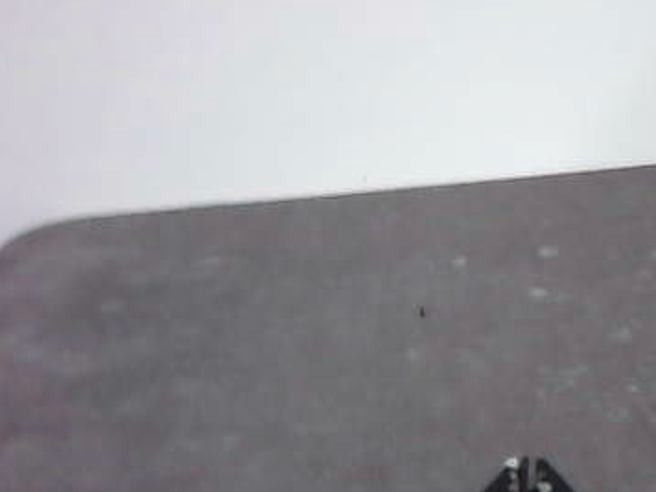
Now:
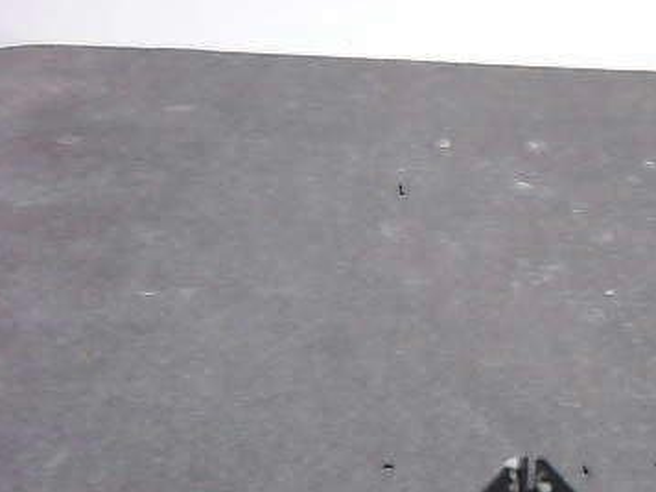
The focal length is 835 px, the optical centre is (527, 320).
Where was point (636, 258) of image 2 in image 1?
[655, 352]
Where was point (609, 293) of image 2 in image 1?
[632, 391]
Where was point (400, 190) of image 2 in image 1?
[422, 313]
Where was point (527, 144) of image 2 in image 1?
[540, 252]
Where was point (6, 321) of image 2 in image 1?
[61, 490]
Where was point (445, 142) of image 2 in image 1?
[461, 260]
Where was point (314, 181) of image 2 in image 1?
[340, 315]
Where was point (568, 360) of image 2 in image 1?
[597, 463]
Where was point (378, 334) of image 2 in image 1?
[411, 459]
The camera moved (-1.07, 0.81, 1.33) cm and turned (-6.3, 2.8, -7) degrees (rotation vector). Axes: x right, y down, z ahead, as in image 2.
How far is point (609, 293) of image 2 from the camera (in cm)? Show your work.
Match in image 1: (632, 391)
Lens distortion: small
With the camera's turn undone = (632, 391) rotated by (6.3, -2.8, 7) degrees = (587, 309)
Parallax in x = 587 − 609 = -22 px
Pixels from centre = 587 − 527 = 60 px
Depth = (focal length × move right − pixels from centre × move ahead) / parallax = (835 × (-1.07) − 60 × 1.33) / (-22) = (-893.45 − 79.8) / (-22) = -973.25 / (-22) = 44.2 cm
